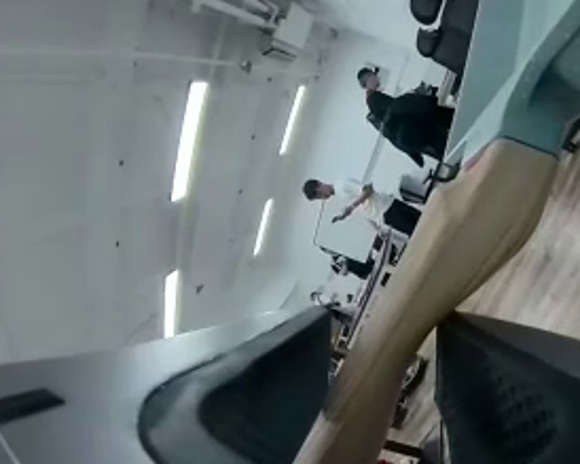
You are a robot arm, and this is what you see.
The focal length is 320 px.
The range from the camera to pixel <363, 234> is 3.69 m.
The scene depth at pixel <176, 117> is 4.12 m.
The distance from the camera to pixel <140, 314> is 5.20 m.
